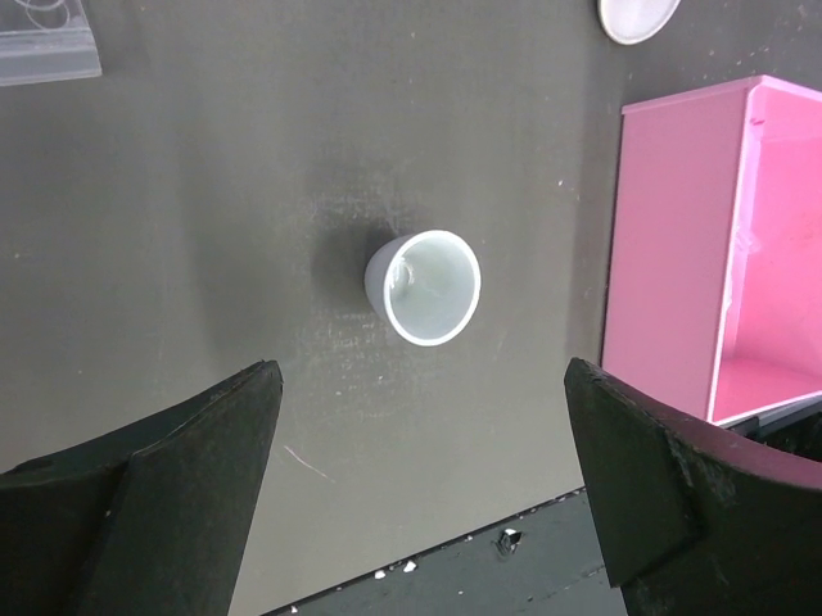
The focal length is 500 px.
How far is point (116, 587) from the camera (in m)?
0.074
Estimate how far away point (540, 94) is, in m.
0.255
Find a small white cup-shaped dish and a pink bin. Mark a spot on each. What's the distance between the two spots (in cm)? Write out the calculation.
Small white cup-shaped dish: at (424, 275), depth ≈ 22.8 cm
Pink bin: at (714, 317), depth ≈ 24.4 cm
Offset in the image plane ≈ 14.4 cm
Depth offset = 24.4 - 22.8 = 1.6 cm
Total distance = √(offset in the image plane² + depth offset²) = √(14.4² + 1.6²) = 14.5 cm
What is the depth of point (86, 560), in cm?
6.6
